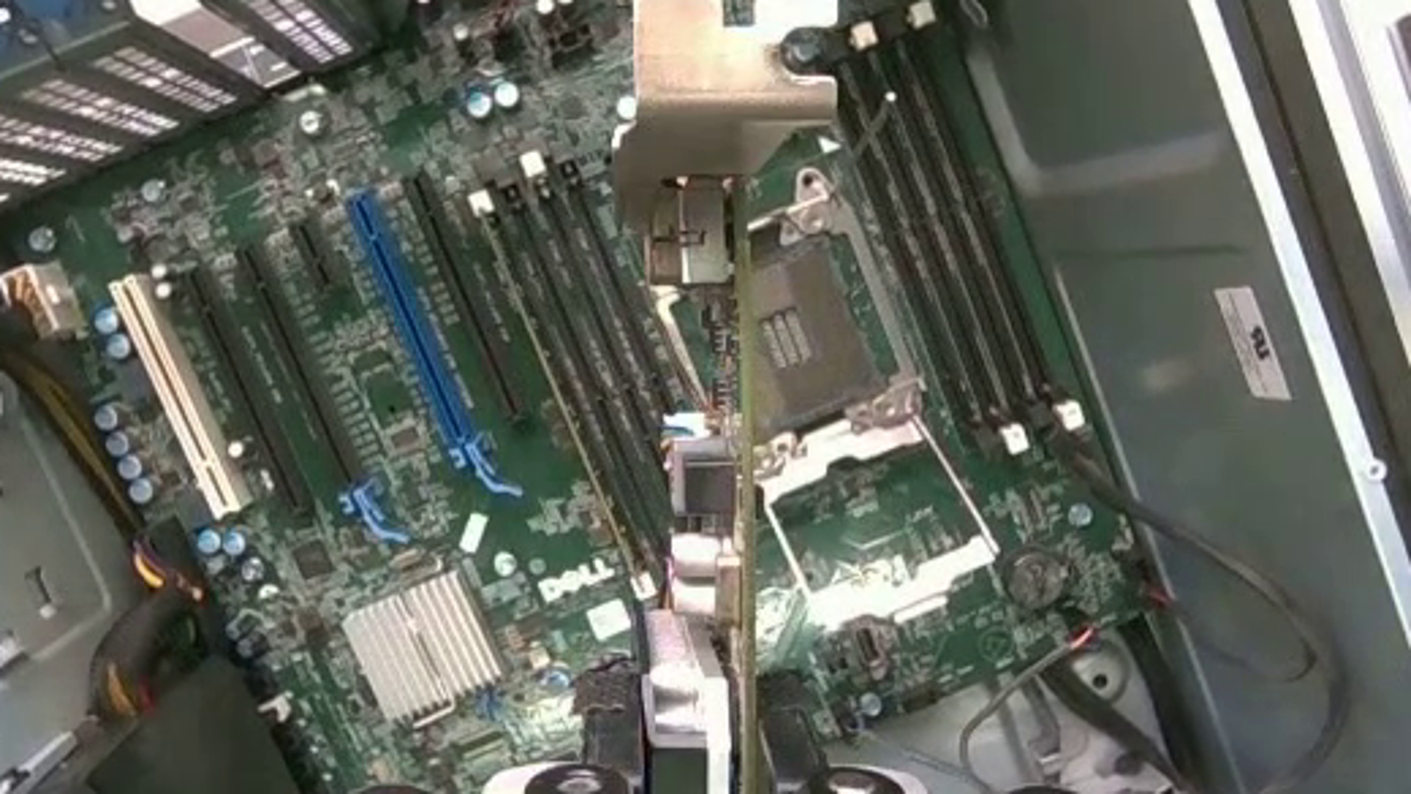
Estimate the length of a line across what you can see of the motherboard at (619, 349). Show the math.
Actual size ≈ 30.7 cm
Edge pixels: (190, 538), (1004, 181)
Size in pixels = √((1004 - 190)² + (538 - 181)²) = 889 px
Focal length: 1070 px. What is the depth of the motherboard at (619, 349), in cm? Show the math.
Distance = focal length × actual size / size in pixels = 1070 × 30.7 / 889 = 37.0 cm
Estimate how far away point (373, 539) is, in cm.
37.3
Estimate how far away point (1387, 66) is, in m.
0.390
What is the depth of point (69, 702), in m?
0.304
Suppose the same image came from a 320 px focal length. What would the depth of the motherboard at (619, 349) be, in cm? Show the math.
Distance = focal length × actual size / size in pixels = 320 × 30.7 / 889 = 11.1 cm
